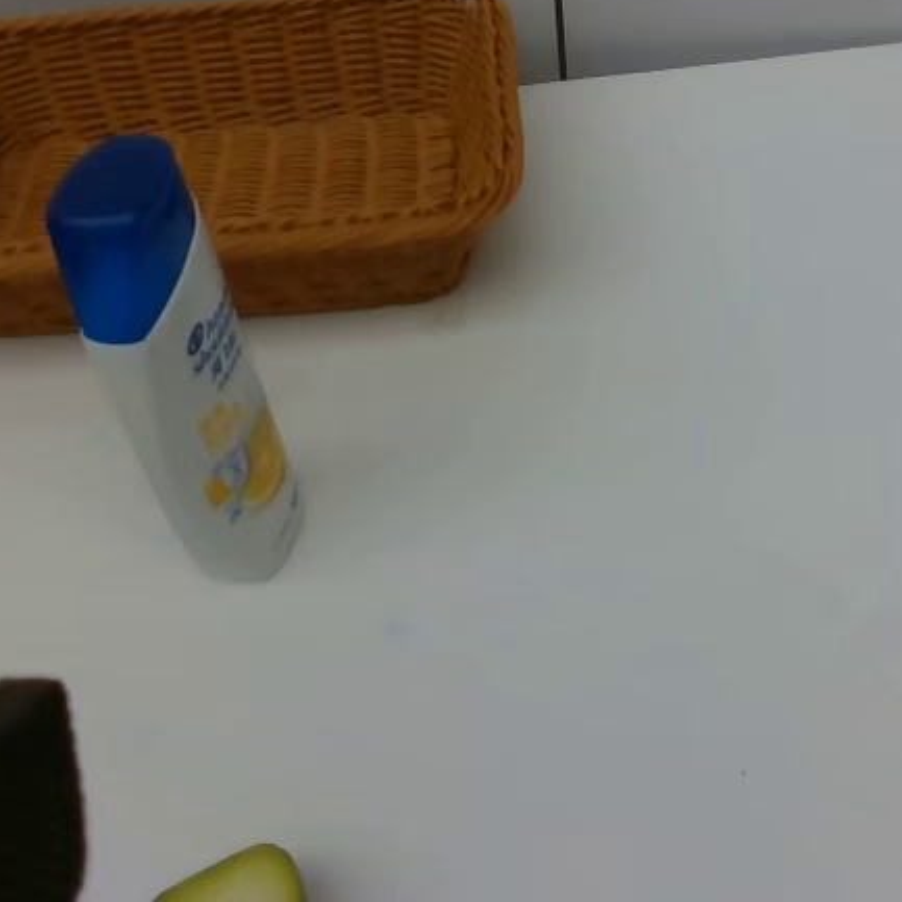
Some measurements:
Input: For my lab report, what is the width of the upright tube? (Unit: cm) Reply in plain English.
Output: It's about 4.8 cm across.
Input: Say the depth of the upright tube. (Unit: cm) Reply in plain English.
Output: 39.3 cm.
